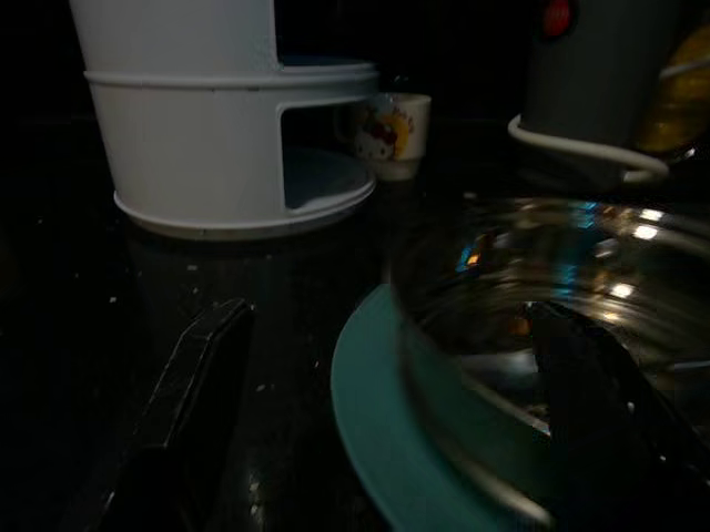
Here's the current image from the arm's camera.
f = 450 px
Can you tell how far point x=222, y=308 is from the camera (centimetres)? Depth: 9.7 cm.
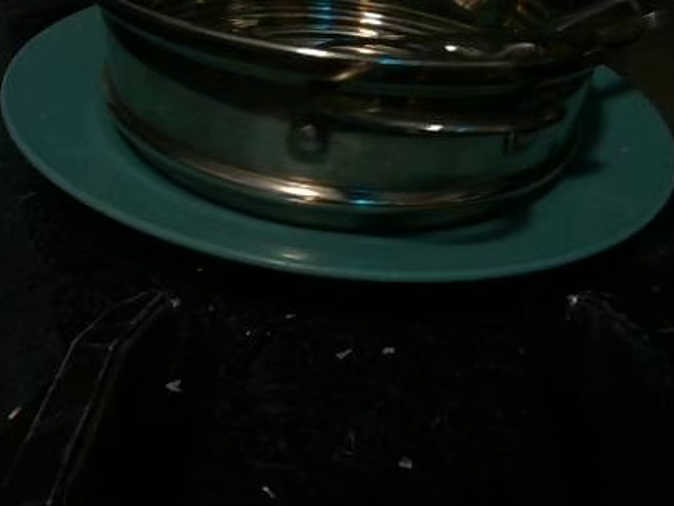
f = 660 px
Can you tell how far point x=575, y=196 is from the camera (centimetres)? Depth: 19.1 cm.
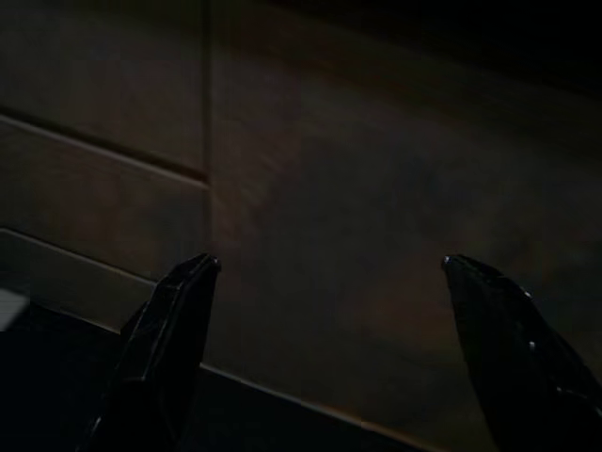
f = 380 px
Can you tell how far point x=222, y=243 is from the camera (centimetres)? Depth: 46.3 cm.
